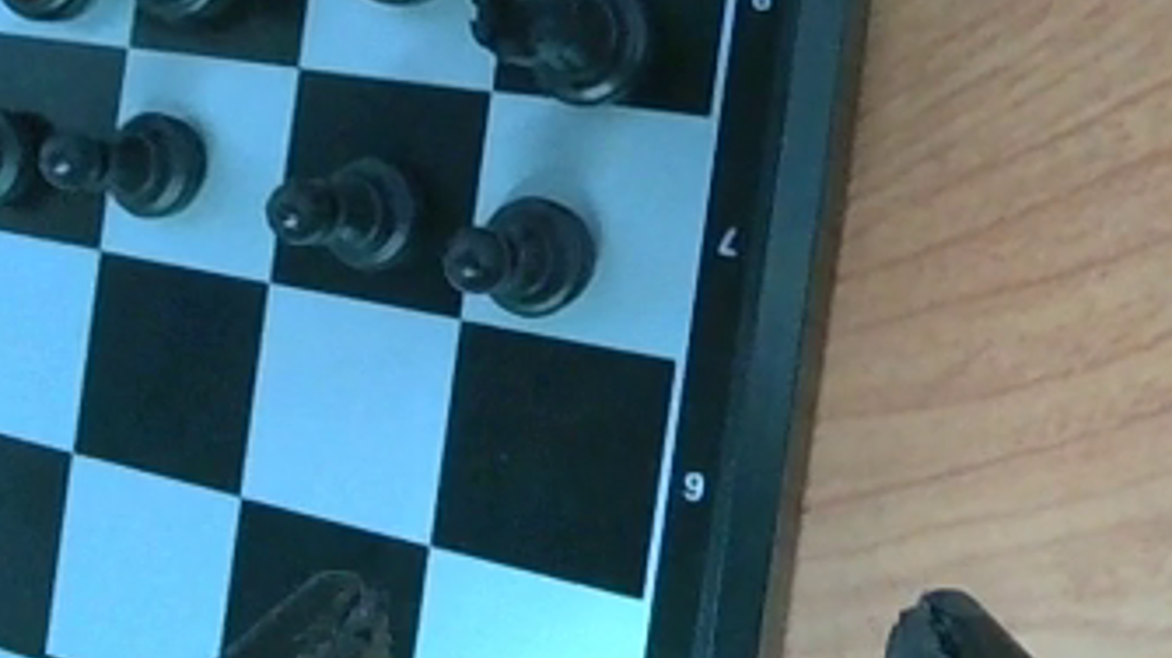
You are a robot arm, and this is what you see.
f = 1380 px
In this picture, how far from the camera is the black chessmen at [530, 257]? roughly 175 mm
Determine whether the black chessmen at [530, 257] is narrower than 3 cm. yes
